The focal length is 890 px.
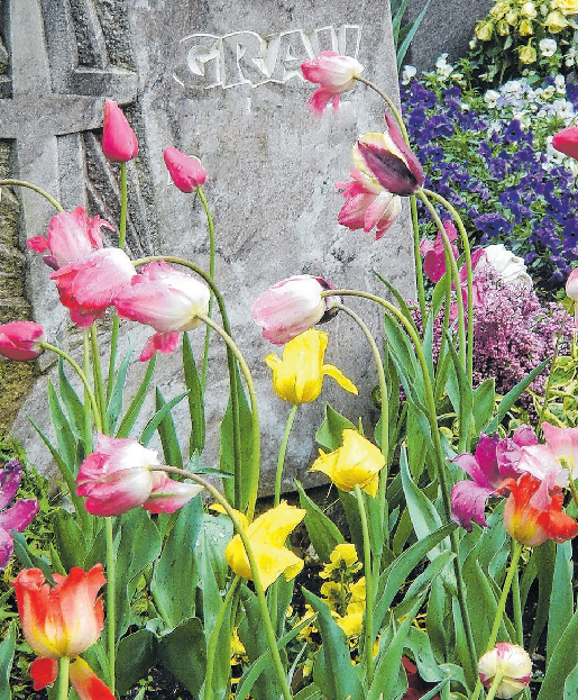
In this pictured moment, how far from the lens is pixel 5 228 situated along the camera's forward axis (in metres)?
1.59

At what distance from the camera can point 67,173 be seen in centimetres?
160

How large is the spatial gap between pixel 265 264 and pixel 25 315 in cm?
50

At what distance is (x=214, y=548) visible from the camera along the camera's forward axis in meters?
1.25

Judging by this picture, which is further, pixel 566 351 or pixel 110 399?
pixel 566 351

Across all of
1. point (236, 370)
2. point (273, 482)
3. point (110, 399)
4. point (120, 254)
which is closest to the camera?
point (120, 254)

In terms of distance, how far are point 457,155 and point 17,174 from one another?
2.13m

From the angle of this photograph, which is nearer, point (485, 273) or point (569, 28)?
point (485, 273)

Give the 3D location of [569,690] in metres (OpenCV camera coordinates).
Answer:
(0.32, 0.39, 1.01)

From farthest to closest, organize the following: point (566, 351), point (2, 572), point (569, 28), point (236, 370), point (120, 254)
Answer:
point (569, 28)
point (566, 351)
point (2, 572)
point (236, 370)
point (120, 254)

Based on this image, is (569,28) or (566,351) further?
(569,28)

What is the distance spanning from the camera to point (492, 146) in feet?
10.6

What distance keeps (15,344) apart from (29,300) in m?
0.60

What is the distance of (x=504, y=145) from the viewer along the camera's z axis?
11.0 feet

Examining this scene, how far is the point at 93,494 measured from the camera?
73cm

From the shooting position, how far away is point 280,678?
837 millimetres

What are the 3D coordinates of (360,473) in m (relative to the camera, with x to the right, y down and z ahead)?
(0.08, 0.13, 0.97)

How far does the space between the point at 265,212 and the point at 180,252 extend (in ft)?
0.69

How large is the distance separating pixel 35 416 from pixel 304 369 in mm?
767

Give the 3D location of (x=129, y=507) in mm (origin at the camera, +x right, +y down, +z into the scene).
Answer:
(-133, 131, 743)

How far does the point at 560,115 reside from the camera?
3.41 meters

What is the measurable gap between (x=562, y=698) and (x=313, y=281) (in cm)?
62

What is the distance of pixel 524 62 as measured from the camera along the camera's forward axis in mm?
4262
